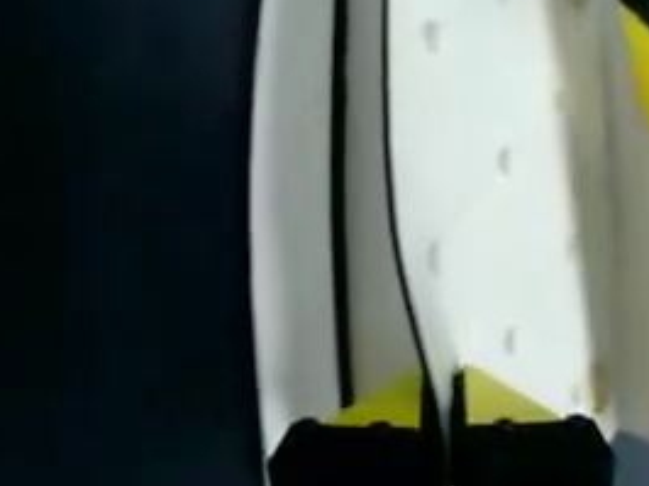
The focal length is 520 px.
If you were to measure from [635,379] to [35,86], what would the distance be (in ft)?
0.684

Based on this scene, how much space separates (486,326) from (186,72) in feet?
0.337

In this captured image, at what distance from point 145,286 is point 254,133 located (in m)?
0.052

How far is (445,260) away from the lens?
0.115m

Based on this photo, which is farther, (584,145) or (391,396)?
(584,145)

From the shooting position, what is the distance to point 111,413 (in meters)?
0.119

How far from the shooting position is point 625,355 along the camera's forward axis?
16.6 cm

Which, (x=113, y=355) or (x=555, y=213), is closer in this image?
(x=113, y=355)

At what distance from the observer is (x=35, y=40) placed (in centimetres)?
10.8

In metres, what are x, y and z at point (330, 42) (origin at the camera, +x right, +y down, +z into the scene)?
(0.000, -0.059, 0.147)

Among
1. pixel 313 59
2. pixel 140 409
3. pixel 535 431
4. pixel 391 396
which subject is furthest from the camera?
pixel 313 59

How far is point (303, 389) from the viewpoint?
0.139 metres

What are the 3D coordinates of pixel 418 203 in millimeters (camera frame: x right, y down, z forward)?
(20, -8, 110)

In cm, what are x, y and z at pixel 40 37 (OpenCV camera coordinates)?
(-7.4, -4.6, 10.8)

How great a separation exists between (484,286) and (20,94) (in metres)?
0.124

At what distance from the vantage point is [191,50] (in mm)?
132

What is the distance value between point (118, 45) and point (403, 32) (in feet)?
0.241

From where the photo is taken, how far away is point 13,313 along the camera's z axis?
106mm

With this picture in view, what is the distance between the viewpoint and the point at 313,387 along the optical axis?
13.9 cm

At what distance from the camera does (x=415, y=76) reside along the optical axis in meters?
0.109

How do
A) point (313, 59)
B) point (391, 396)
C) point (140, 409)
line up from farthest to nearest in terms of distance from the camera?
point (313, 59) > point (140, 409) > point (391, 396)

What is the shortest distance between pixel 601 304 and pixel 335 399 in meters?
0.099
